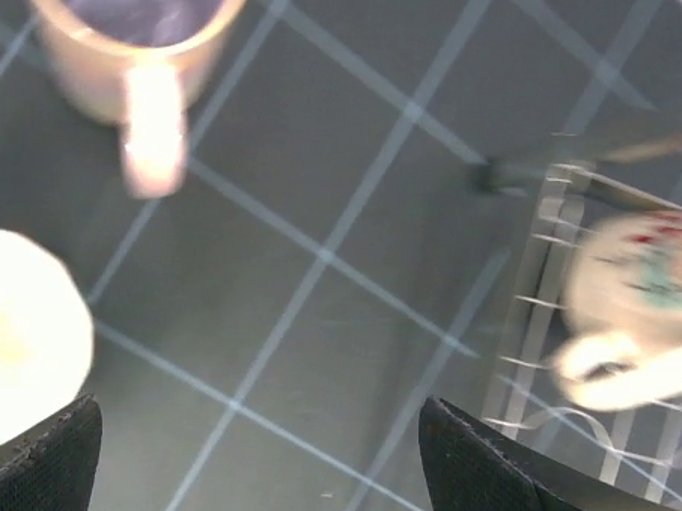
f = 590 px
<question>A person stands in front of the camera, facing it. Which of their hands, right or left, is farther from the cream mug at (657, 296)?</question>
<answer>right</answer>
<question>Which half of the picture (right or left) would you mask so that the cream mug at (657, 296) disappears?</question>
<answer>right</answer>
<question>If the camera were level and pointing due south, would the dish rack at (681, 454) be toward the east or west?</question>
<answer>west</answer>
